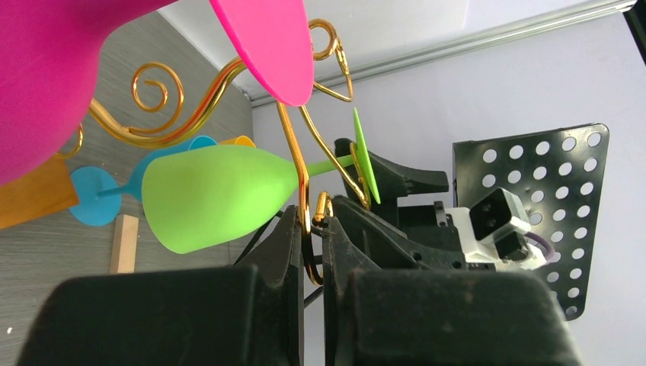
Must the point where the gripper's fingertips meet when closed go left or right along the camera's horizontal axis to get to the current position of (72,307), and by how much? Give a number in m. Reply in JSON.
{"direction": "left", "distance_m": 0.021}

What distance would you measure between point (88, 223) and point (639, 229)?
3.144 ft

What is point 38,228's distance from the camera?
1.105 ft

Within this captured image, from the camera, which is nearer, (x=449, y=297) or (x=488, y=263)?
(x=449, y=297)

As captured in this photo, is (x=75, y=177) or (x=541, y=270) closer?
(x=75, y=177)

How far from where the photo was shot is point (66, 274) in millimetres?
355

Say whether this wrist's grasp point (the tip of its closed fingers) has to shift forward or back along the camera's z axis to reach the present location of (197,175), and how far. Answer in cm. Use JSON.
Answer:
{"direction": "forward", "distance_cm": 9.5}

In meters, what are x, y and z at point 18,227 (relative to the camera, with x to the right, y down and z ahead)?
(-0.299, 0.043, 0.320)

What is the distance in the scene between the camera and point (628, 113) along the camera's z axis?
0.708 meters

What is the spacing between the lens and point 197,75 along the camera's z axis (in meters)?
0.687

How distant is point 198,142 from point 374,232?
23.4cm

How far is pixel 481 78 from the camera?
0.810m

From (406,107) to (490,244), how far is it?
2.026ft

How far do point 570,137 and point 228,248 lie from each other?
0.644 metres

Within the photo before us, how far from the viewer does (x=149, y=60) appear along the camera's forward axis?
0.551 metres

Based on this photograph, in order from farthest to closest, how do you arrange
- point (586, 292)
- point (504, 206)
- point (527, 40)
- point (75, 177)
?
point (527, 40) > point (586, 292) > point (75, 177) > point (504, 206)

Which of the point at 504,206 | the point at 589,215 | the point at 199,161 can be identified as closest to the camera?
the point at 199,161

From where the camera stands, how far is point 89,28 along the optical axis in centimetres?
9.5

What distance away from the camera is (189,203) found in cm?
24.4

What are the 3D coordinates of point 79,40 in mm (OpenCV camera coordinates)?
(-71, -42, 95)

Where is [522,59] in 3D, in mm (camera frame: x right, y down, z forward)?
(486, -301, 792)

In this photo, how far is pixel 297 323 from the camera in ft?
0.258

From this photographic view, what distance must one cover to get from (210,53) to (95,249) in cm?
51.6

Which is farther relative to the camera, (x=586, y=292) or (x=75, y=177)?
(x=586, y=292)

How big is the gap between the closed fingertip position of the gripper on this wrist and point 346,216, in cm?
9.3

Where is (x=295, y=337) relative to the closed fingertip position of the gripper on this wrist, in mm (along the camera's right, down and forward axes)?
(-3, 17, -75)

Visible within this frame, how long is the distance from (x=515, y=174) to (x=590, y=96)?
389 millimetres
